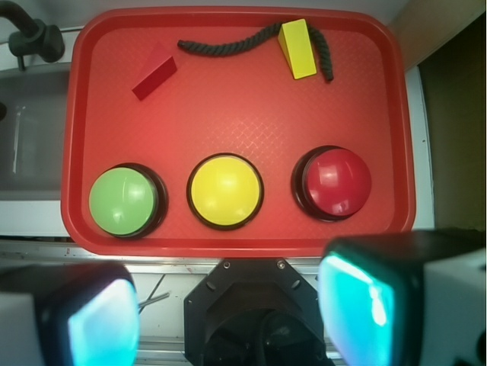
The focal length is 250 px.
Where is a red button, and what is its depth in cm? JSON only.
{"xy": [335, 181], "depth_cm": 26.8}
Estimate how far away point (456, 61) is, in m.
0.26
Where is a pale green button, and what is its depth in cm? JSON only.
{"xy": [123, 200], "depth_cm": 25.9}
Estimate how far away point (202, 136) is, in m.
0.30
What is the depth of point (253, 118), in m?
0.30
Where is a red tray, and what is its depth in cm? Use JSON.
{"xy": [228, 115], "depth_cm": 30.2}
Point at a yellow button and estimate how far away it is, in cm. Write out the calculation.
Location: (225, 191)
Opposite edges: (198, 217), (251, 164)
Size in the image = sqrt((251 - 198)**2 + (217 - 164)**2) = 75 px
Actual size ~ 8.0 cm
Depth = focal length * actual size / size in the image = 250 * 8.0 / 75 = 26.7 cm
